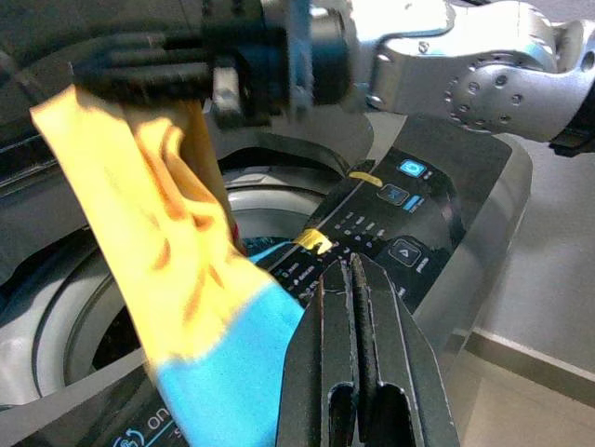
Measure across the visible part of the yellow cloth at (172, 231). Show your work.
True size ≈ 12.4 cm
Edge pixels: (111, 103), (222, 334)
Size in pixels = sqrt((222 - 111)^2 + (334 - 103)^2) = 256 px
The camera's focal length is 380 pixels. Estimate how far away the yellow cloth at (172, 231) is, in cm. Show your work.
Depth = focal length * true size / size in pixels = 380 * 12.4 / 256 = 18.4 cm
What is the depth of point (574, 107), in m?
0.185
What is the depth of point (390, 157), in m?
0.315
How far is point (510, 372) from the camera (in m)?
0.886
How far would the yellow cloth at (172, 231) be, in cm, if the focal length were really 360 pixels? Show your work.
Depth = focal length * true size / size in pixels = 360 * 12.4 / 256 = 17.4 cm
